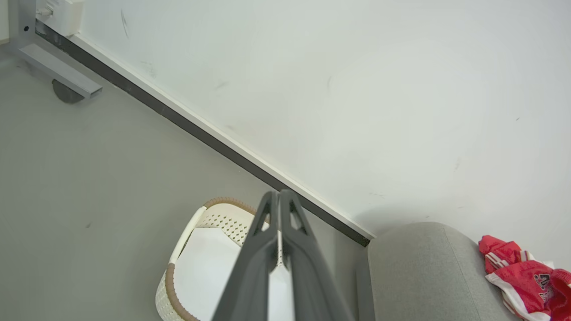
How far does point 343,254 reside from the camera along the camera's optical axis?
2.740ft

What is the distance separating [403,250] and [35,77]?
100.9 cm

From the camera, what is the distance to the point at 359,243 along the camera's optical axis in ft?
3.04

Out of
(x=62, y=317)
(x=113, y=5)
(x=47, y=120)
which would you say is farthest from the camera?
(x=113, y=5)

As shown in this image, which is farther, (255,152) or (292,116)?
(255,152)

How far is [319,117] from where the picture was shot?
0.66m

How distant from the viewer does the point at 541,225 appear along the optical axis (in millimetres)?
766

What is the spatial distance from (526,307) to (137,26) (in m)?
1.06

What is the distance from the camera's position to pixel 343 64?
1.902 feet

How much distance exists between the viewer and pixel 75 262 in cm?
37.6

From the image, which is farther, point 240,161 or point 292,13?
point 240,161

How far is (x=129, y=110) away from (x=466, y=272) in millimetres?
922

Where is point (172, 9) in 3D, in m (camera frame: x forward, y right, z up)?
(0.553, -0.254, 0.341)

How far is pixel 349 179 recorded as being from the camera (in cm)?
76.8

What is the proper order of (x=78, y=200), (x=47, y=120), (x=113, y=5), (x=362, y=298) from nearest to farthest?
(x=78, y=200) → (x=47, y=120) → (x=113, y=5) → (x=362, y=298)

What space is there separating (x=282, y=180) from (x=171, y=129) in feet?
1.21

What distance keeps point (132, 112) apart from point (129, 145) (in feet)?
0.39

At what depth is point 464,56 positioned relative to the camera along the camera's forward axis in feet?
1.77

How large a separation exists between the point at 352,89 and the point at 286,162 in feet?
0.92

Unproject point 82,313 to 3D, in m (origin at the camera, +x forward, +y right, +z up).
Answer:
(0.339, -0.320, -0.241)

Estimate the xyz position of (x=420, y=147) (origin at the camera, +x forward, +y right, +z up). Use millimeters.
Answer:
(675, 363, 34)

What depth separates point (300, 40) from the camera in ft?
1.84

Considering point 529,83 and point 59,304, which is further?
point 529,83
